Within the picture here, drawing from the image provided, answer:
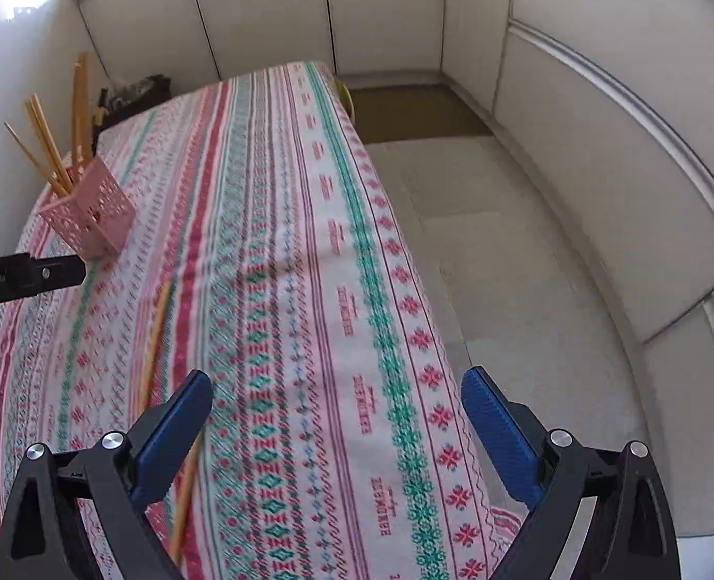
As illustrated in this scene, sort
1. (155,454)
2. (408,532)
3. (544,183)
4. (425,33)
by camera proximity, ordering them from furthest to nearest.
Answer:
(425,33) → (544,183) → (408,532) → (155,454)

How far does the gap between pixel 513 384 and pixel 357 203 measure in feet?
1.422

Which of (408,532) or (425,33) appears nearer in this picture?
(408,532)

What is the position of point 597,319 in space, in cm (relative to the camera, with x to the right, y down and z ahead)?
(53.1, 6.6, 55.2)

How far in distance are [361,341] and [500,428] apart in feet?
0.488

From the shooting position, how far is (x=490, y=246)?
0.655m

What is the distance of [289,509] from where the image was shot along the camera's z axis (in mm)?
167

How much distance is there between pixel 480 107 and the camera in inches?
34.31

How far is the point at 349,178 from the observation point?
31.7cm

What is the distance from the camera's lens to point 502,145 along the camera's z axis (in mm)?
843

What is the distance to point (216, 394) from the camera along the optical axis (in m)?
0.208

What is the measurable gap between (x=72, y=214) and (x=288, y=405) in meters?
0.283

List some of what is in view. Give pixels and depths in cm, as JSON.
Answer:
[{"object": "loose chopsticks", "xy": [157, 337], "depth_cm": 23.3}, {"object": "pale floor", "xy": [523, 264], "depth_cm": 62.8}]

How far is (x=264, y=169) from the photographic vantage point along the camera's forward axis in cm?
33.7

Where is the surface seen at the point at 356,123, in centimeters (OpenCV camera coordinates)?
(0.4, -52.6, 91.3)

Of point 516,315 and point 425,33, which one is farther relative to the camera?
point 425,33

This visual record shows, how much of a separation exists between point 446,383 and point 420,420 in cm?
3.3

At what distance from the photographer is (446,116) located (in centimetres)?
92.8
